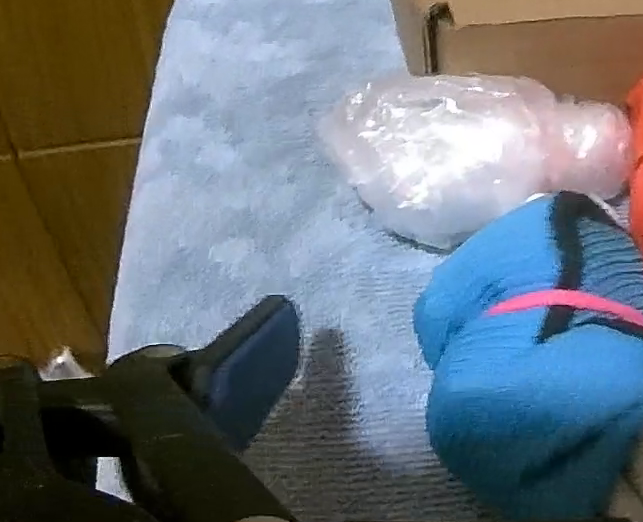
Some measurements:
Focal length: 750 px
measured depth of the open shallow cardboard box at x=589, y=39: 19.2 centimetres.
the blue terry towel at x=247, y=166 z distance from camera: 23.1 centimetres.
the point at x=439, y=217 depth value: 18.1 centimetres.
est. distance the open shallow cardboard box at x=589, y=39 to the blue terry towel at x=247, y=166: 11.0 centimetres.
camera range to the point at x=147, y=235: 21.6 centimetres.
